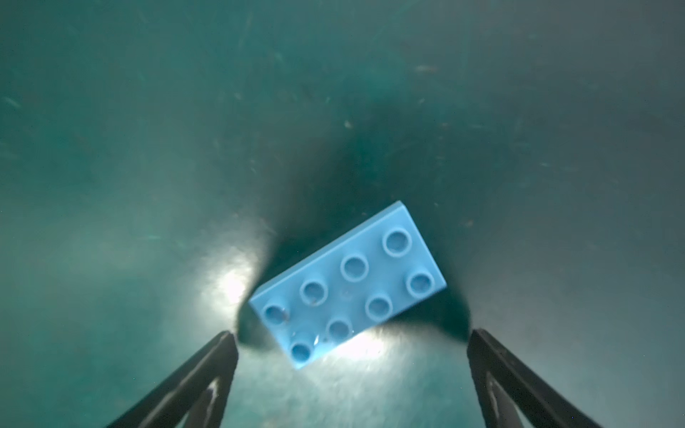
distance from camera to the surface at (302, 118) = 82 mm
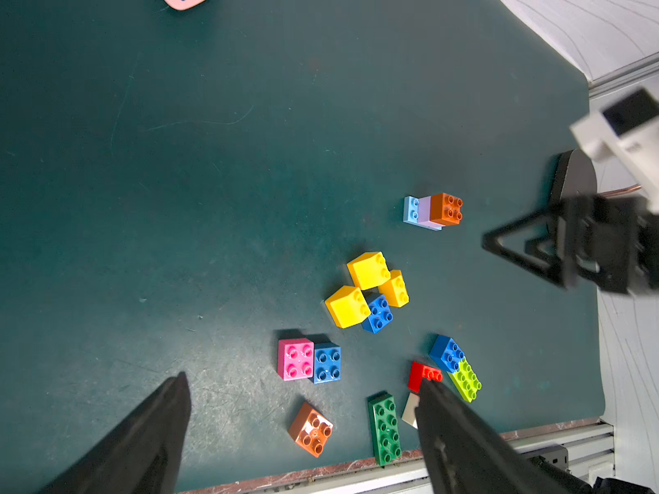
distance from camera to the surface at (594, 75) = 691 mm
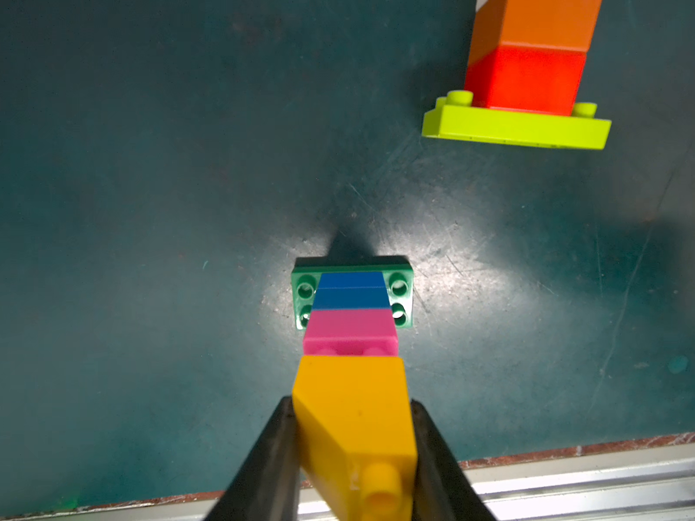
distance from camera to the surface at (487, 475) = 204 mm
